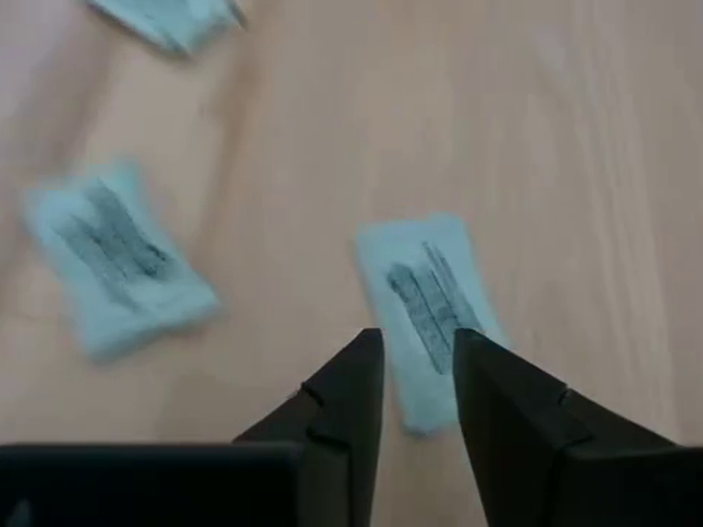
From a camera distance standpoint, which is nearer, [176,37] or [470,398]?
[470,398]

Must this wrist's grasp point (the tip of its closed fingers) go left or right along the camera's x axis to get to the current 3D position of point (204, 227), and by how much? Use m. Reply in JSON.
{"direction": "left", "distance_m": 0.059}

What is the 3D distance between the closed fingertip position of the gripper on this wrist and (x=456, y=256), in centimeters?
4.5

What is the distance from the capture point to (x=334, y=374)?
8.0 cm

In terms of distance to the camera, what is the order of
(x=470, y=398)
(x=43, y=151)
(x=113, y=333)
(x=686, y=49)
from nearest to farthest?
(x=470, y=398), (x=113, y=333), (x=43, y=151), (x=686, y=49)

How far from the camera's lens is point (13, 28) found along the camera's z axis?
169 mm

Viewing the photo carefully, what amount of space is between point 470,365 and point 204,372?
0.242 feet

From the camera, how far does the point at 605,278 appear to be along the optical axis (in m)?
0.144

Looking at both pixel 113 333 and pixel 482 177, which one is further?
pixel 482 177

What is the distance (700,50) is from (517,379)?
0.618 ft

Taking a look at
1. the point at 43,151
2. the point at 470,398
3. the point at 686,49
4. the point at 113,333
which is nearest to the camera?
the point at 470,398

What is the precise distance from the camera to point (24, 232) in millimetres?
140

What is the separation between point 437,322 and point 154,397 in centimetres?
7.9

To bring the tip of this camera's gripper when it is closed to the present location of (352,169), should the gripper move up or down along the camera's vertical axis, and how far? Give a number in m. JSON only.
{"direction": "up", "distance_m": 0.050}

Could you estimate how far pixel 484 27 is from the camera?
0.182m

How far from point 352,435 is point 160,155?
0.123m

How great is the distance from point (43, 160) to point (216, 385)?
9.1cm

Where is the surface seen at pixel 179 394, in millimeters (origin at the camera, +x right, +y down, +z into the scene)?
(-45, 34, 125)

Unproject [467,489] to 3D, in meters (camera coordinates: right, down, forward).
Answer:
(0.030, 0.058, 0.119)

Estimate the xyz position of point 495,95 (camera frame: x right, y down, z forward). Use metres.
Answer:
(0.052, -0.061, 0.169)

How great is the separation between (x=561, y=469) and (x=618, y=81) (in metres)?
0.170

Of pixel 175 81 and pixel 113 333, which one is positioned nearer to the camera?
pixel 113 333

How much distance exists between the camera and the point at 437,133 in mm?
161

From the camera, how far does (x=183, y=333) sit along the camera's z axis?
13.1cm

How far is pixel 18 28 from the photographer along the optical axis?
16.9 centimetres

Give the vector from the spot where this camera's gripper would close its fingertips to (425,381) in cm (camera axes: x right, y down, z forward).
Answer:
(0.6, 1.3, 2.1)

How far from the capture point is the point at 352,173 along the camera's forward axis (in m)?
0.153
